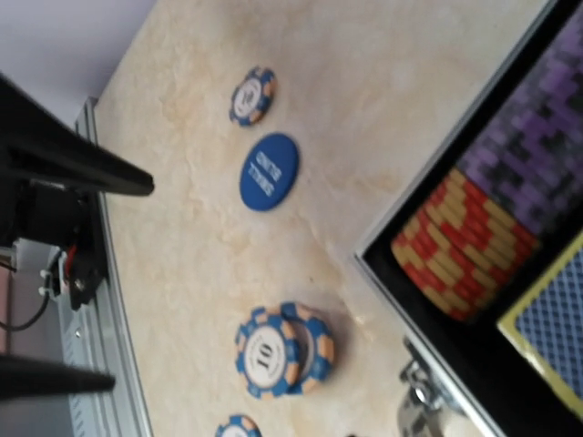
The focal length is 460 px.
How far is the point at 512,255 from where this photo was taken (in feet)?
0.424

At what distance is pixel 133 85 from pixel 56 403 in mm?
349

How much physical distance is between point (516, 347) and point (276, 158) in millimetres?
175

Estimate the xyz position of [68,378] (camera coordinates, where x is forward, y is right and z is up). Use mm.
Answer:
(143, -73, -54)

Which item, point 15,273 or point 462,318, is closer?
point 462,318

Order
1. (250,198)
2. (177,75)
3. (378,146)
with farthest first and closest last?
1. (177,75)
2. (250,198)
3. (378,146)

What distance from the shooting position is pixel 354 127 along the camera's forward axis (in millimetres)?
235

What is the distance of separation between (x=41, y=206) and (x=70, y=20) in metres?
0.253

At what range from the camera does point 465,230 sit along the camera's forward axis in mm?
132

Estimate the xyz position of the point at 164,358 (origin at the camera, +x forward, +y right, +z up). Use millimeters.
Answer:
(311, -85, -97)

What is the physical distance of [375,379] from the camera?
0.623 feet

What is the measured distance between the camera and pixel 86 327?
416 mm

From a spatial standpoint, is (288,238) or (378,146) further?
(288,238)

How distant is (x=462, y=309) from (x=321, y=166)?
0.128m

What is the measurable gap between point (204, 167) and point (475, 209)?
0.770 feet

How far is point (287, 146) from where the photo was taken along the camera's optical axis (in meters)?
0.265

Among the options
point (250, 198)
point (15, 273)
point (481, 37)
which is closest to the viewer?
point (481, 37)

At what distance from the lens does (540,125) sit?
12.1cm

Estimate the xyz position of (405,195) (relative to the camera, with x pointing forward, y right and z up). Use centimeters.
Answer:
(16.3, 4.3, 0.9)

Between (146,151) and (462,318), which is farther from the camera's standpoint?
(146,151)

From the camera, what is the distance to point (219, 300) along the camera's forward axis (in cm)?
28.0

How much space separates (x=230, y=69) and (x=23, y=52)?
0.364m

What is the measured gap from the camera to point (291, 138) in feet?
0.881
